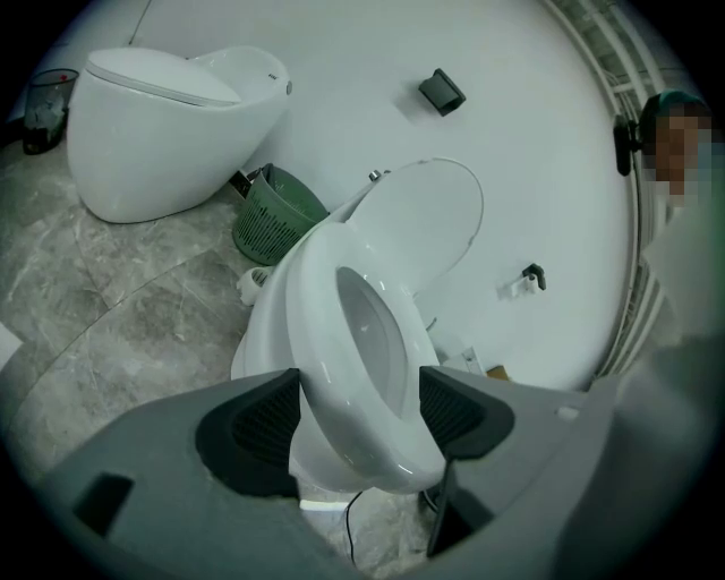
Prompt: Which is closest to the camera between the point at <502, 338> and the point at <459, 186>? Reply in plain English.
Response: Checking the point at <502, 338> against the point at <459, 186>, the one with less depth is the point at <459, 186>.

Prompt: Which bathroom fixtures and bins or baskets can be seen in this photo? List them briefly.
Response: Two toilets, a slotted basket, a dark bin

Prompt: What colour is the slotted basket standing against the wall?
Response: The slotted basket is green.

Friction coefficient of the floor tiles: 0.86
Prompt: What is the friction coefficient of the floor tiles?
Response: 0.86

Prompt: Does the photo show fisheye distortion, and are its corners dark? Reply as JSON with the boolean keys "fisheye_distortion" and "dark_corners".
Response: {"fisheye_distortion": true, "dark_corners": true}

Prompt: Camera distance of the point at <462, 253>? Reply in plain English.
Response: As far as I can tell, the point at <462, 253> is 51.7 cm from the camera.

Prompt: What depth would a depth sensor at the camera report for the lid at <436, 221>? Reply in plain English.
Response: The lid at <436, 221> has a depth from the camera of 47.0 cm.

